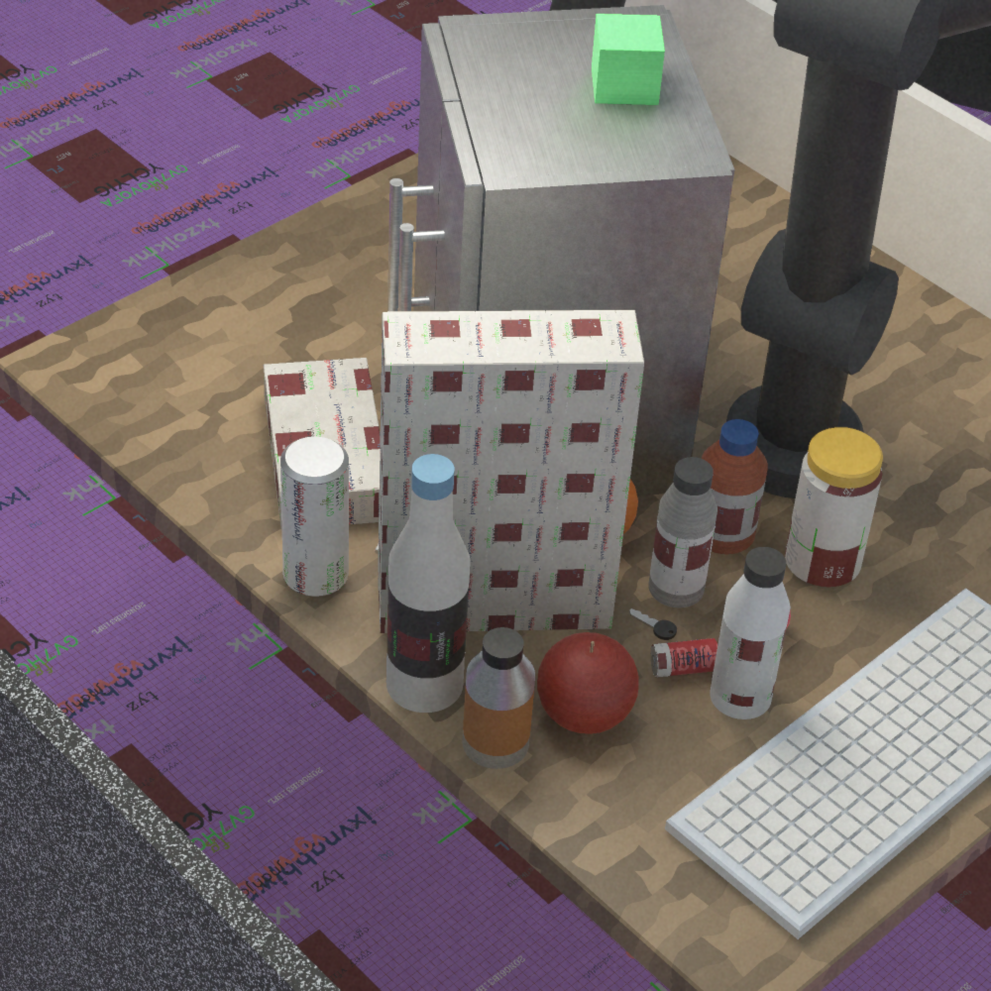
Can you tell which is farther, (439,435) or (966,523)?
(966,523)

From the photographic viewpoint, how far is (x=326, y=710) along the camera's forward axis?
2.537 meters

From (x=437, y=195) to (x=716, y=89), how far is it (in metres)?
0.535

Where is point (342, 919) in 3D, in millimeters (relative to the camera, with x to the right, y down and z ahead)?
(-158, 438, 2337)

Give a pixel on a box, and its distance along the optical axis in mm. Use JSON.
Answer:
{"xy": [516, 453], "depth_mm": 1668}

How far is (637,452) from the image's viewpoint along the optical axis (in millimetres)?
1886

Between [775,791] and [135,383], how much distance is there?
27.24 inches

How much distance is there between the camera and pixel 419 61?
3475 mm

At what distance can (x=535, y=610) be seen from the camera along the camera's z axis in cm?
178.9

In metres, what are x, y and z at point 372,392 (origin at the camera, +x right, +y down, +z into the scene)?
(-0.106, -0.088, 1.941)

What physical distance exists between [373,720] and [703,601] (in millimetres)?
289

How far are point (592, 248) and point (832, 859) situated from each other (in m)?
0.492

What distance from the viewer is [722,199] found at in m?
1.713

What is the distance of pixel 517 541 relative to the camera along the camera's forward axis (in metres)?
1.733

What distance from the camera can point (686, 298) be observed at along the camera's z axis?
69.93 inches

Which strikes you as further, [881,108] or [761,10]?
[761,10]

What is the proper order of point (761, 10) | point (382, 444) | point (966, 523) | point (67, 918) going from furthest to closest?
point (761, 10) > point (966, 523) > point (382, 444) > point (67, 918)

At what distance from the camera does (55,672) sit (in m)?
2.558
